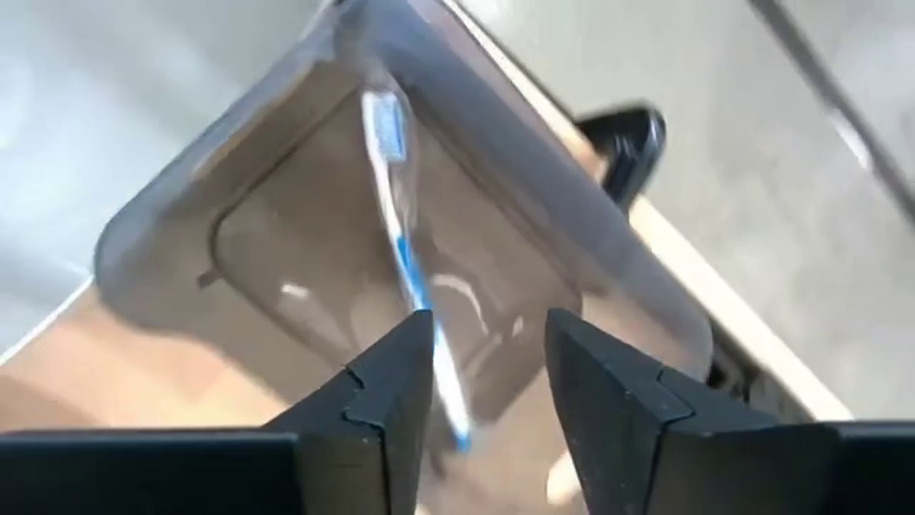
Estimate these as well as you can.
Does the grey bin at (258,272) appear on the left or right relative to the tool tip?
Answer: Left.
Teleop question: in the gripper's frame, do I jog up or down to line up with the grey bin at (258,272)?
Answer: Shift down.
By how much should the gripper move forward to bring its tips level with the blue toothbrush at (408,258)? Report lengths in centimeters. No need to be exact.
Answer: Around 11 cm to go.
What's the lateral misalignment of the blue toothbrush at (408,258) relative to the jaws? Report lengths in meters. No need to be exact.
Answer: Approximately 0.03 m left.
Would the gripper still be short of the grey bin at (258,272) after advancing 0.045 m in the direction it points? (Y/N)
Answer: Y
